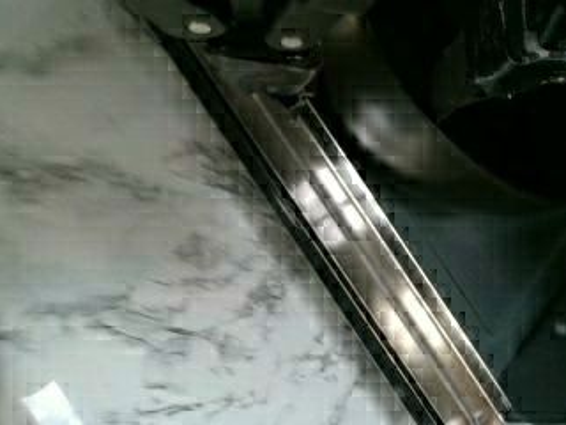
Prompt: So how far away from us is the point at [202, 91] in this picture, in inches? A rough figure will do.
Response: I'd say 9 inches.

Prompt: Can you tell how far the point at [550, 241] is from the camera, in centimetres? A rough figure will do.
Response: It's roughly 31 centimetres from the lens.

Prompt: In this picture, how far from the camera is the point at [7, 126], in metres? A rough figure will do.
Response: The camera is 0.21 metres from the point at [7, 126].

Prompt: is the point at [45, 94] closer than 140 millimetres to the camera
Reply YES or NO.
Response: NO

